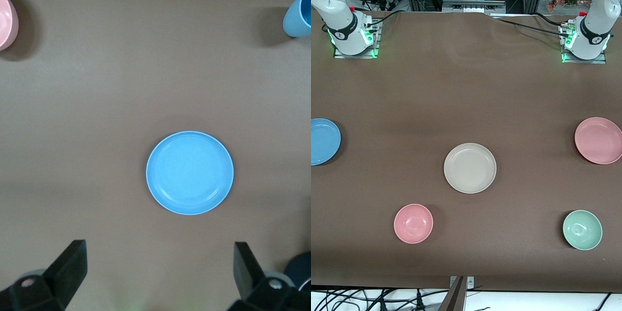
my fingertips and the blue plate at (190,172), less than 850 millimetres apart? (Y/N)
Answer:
Y
